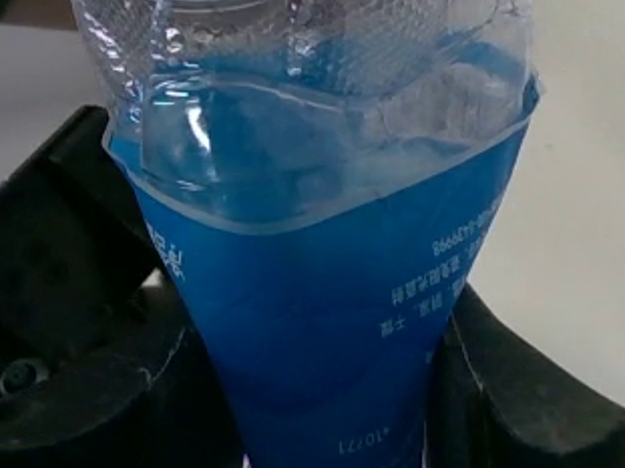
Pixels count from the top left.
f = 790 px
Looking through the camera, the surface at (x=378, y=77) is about 9 centimetres away.
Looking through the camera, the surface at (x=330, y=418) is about 11 centimetres away.
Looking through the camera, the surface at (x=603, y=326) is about 38 centimetres away.
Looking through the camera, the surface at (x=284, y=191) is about 9 centimetres away.
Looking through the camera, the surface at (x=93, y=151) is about 21 centimetres away.
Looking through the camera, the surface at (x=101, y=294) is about 23 centimetres away.
